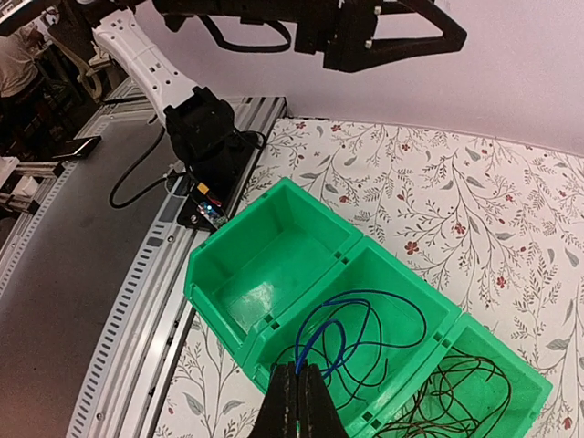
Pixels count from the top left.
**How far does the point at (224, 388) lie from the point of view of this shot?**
12.1 in

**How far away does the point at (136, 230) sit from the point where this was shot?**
18.0 in

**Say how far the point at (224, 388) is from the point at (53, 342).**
12.0 in

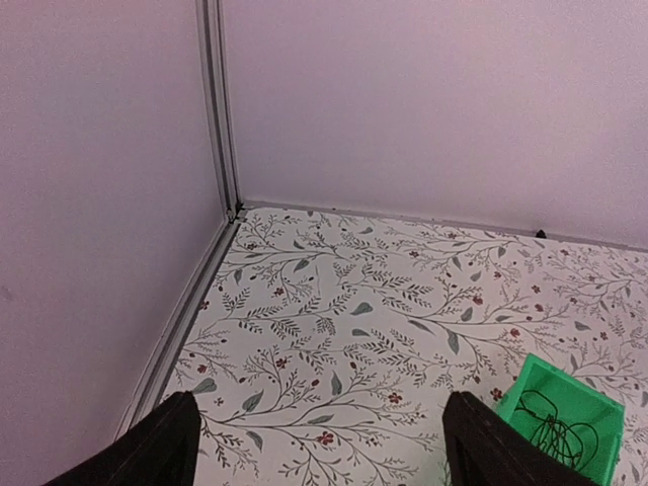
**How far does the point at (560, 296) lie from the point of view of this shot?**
18.3 in

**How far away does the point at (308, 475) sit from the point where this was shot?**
11.3 in

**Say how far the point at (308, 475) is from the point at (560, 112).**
24.8 in

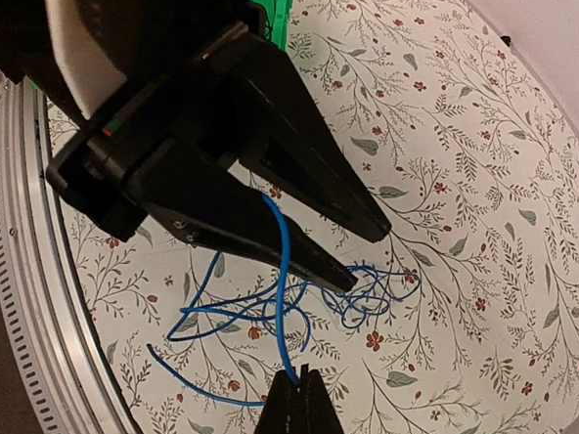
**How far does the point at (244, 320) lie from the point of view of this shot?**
12.1 in

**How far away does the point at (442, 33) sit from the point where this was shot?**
16.6 in

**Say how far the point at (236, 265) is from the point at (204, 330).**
2.8 in

